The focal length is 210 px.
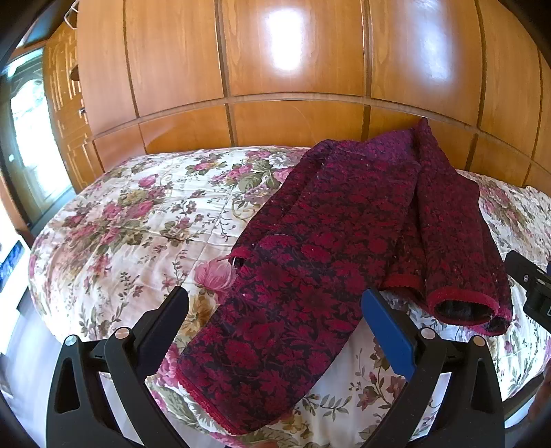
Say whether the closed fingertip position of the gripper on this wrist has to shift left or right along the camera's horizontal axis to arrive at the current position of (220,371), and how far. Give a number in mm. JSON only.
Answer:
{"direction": "left", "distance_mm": 39}

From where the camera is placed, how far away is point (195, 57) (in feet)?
1.475

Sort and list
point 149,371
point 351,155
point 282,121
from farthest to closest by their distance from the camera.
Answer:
point 282,121
point 351,155
point 149,371

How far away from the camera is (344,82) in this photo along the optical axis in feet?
1.458

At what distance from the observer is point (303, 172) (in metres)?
0.376

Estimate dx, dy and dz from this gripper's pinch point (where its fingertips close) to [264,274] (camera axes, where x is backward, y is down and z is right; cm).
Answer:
(-6.5, 0.7, -1.0)

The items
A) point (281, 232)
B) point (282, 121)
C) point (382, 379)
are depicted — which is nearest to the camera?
point (382, 379)

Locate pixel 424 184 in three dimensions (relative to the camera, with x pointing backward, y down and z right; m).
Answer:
(-0.285, -0.077, 0.254)

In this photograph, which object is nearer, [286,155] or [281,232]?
[281,232]

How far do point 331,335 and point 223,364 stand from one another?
88 mm

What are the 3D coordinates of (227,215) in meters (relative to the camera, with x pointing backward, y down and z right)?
(-0.329, -0.023, -0.075)

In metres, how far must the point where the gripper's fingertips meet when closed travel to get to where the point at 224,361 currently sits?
0.074

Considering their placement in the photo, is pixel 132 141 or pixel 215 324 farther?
pixel 132 141

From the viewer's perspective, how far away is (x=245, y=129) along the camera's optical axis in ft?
1.966

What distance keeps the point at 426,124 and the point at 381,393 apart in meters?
0.620

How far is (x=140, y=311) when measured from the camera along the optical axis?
193 mm

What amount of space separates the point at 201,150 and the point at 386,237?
56.4 cm

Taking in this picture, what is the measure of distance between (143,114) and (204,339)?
828mm

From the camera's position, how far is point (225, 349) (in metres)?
0.140

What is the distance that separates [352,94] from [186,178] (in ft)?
1.597

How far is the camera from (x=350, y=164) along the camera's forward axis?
339mm

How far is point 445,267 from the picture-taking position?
0.498 ft

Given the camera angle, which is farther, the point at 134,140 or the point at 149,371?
the point at 134,140

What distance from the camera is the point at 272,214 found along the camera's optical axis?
28.4cm

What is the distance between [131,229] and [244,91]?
0.485 metres

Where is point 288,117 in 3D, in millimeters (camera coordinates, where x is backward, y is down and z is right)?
(-551, -329, 39)

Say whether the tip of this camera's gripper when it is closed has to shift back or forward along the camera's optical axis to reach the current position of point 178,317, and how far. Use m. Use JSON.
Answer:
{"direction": "back", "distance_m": 0.041}
